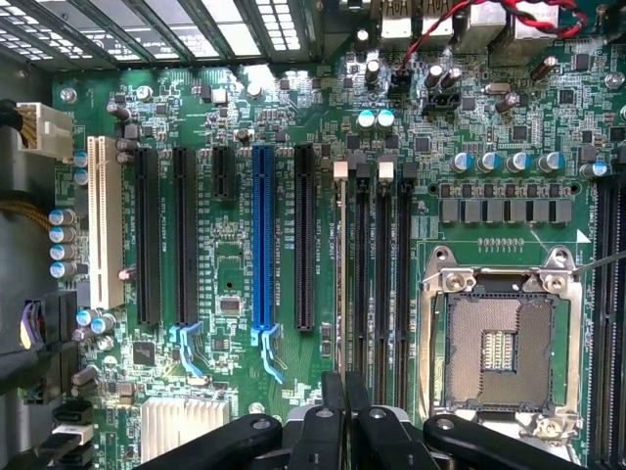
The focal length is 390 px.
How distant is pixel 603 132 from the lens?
0.181 metres

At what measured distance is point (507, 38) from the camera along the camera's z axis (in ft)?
0.530

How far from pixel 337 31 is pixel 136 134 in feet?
0.376

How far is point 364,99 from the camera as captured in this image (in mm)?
191

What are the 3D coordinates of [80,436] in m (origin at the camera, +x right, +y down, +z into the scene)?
(-0.124, 0.105, 0.203)

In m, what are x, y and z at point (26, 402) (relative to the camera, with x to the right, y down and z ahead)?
(-0.137, 0.079, 0.183)

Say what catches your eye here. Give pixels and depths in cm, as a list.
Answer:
- ram (341, 283): 18.9 cm
- processor socket (500, 349): 18.8 cm
- white clips (341, 169): 17.5 cm

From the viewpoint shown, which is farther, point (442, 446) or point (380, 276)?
point (380, 276)

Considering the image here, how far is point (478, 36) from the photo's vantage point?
168 millimetres

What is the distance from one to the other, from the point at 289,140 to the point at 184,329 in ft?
0.354

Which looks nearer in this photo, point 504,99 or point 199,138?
point 504,99

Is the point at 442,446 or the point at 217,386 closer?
the point at 442,446

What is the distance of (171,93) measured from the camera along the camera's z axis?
7.82 inches

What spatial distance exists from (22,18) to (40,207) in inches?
3.52

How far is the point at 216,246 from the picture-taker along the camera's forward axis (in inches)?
7.87

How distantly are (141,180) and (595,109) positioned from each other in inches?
8.79

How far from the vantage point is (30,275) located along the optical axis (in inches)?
7.71

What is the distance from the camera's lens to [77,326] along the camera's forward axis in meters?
0.207
